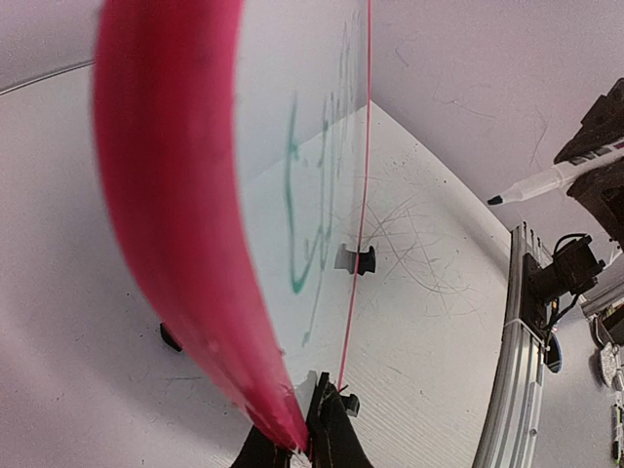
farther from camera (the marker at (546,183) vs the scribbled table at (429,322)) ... The scribbled table
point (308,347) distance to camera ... 11.4 inches
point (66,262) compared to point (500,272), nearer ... Point (66,262)
